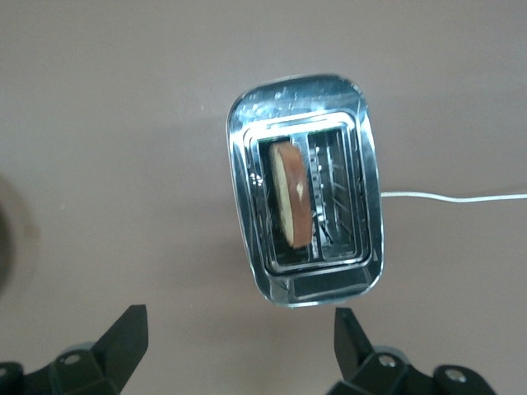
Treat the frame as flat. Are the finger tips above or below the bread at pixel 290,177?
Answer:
Below
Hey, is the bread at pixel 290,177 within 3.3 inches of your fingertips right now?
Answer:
No
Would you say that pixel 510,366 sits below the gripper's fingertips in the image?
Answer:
Yes
